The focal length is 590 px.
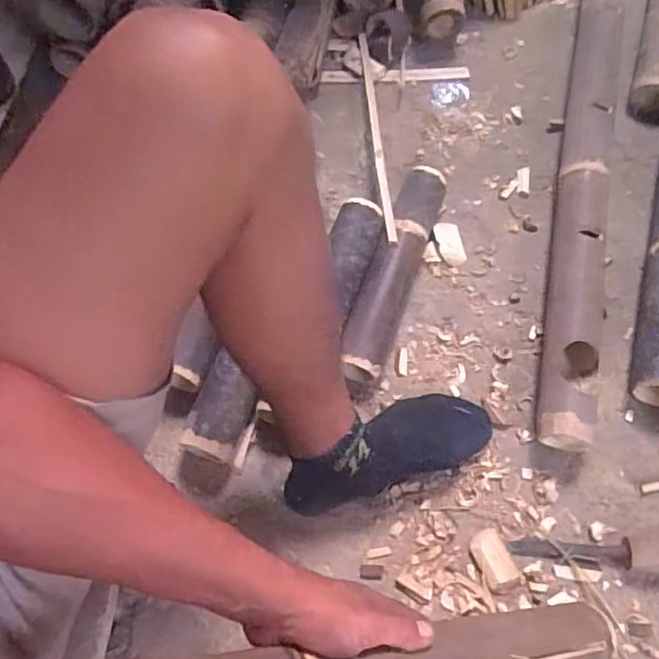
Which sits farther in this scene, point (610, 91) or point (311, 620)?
point (610, 91)

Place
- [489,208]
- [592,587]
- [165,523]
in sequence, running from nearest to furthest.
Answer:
[165,523] < [592,587] < [489,208]

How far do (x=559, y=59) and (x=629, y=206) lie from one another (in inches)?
11.59

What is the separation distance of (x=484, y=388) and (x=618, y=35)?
63.1 centimetres

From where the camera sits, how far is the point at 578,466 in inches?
26.17

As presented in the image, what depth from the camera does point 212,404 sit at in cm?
63.3

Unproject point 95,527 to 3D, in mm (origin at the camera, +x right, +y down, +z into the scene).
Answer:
(-131, 112, 344)

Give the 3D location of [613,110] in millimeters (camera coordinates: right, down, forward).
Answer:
(427, -328, 848)

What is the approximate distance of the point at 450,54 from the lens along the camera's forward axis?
95.2 cm

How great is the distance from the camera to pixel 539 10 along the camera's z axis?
1020mm

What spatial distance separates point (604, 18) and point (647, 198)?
0.32m

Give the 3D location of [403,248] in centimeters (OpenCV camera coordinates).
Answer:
(9.5, -10.1, 73.0)

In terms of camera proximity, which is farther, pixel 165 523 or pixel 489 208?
pixel 489 208

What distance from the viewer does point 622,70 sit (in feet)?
2.87

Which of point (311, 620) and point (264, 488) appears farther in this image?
point (264, 488)

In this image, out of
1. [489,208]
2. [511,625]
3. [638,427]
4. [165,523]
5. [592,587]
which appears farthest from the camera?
[489,208]

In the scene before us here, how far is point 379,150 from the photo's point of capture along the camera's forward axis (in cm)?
80.8

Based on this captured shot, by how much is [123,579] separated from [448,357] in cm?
46.3

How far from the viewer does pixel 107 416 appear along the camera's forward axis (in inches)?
15.33

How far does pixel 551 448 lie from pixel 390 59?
0.69 m

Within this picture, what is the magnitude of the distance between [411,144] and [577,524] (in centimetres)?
57.8

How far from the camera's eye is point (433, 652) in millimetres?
450

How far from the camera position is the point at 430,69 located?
952 millimetres
